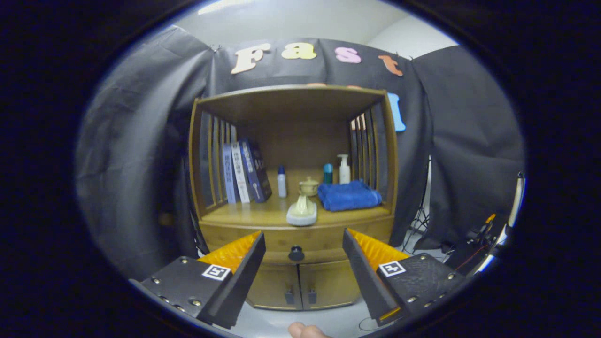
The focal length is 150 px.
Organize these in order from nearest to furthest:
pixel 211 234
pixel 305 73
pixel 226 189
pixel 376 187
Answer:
1. pixel 211 234
2. pixel 376 187
3. pixel 226 189
4. pixel 305 73

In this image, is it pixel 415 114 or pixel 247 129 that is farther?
pixel 415 114

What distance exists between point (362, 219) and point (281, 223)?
0.649 ft

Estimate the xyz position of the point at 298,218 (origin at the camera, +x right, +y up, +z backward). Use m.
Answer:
(-0.011, -0.111, -0.331)

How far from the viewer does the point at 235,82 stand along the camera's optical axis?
715mm

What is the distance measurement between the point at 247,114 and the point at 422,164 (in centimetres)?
108.2

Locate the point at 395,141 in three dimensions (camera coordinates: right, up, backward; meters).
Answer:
(0.233, 0.099, -0.334)

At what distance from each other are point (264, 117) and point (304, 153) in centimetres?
25.4

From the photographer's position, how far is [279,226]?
340 mm

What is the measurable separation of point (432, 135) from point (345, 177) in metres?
0.881

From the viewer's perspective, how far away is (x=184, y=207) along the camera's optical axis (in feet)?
1.992

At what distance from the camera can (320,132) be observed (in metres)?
0.676

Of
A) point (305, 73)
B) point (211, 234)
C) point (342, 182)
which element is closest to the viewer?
point (211, 234)

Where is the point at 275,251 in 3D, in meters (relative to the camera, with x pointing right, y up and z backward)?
(-0.072, -0.220, -0.340)

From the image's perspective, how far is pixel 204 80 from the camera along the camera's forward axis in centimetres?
66.6

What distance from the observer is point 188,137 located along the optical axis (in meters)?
0.645

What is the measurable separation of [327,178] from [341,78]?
0.717m

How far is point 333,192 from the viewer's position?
448 millimetres

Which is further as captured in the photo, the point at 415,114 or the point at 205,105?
the point at 415,114

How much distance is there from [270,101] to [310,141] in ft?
1.023

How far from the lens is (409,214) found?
903 millimetres

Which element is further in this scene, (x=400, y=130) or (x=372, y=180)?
(x=400, y=130)

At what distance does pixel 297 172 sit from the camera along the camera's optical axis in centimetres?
69.0
